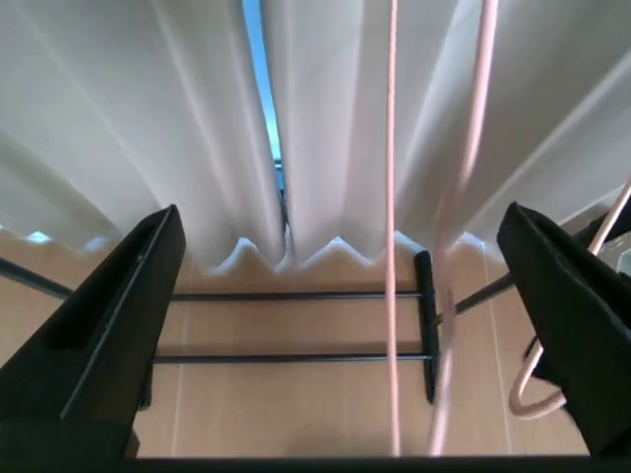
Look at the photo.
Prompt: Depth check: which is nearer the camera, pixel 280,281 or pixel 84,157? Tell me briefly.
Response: Pixel 84,157 is closest.

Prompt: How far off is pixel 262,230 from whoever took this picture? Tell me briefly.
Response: Its depth is about 1023 mm.

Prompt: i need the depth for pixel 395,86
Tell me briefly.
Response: Estimated at 582 mm.

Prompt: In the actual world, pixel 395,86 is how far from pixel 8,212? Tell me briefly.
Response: About 982 mm.

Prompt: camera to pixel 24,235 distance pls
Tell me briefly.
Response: Looks like 1209 mm.

